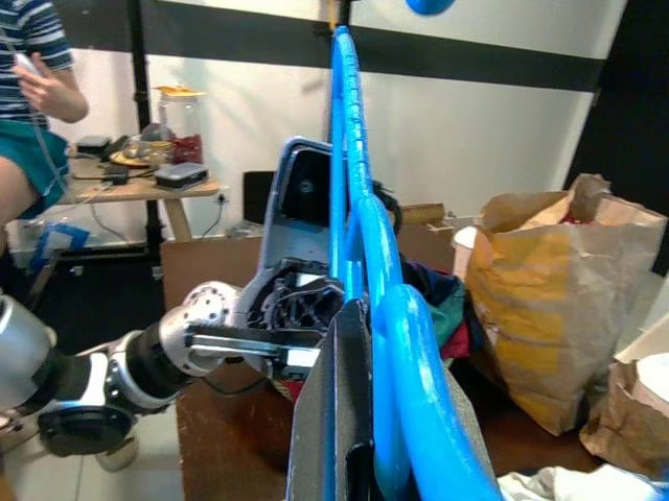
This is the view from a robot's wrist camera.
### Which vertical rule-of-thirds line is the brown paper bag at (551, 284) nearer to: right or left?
right

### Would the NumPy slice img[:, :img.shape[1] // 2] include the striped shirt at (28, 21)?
yes

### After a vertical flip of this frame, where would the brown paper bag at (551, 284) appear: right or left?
right

